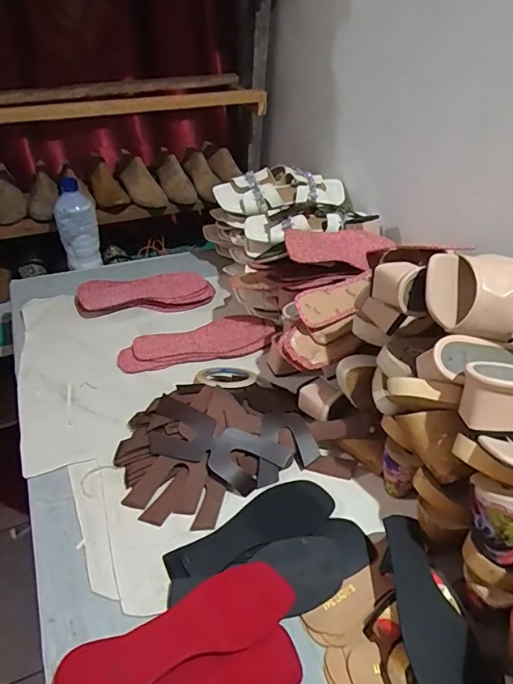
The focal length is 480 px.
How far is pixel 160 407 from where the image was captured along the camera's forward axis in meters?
0.738

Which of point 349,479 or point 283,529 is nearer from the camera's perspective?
point 283,529

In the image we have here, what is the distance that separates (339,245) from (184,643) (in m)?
0.599

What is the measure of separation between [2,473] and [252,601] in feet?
4.212

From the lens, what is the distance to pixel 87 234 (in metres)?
1.102

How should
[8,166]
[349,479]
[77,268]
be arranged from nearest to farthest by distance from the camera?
[349,479] < [77,268] < [8,166]

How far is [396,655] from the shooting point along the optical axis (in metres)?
0.497

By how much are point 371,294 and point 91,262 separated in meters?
0.773

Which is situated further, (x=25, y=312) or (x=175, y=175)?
(x=175, y=175)

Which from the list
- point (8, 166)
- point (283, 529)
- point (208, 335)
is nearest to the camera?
point (283, 529)

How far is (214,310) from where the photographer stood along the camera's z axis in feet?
3.199

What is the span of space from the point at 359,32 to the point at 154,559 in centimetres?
100.3

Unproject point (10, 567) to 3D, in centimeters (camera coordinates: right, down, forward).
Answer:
(-69.3, 63.6, 134.2)

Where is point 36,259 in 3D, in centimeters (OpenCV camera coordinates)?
(-56.2, -21.1, 121.2)

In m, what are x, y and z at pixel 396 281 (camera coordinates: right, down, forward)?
(0.163, -0.070, 0.553)

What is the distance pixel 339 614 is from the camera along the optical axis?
550mm

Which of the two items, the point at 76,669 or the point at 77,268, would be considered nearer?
the point at 76,669

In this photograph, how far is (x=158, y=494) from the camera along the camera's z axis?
2.132 ft

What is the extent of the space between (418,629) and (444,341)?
12.13 inches

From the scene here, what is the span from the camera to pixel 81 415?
0.760 m

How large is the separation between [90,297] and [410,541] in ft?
2.357

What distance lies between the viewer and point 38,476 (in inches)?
26.23

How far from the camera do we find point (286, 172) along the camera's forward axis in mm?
1000
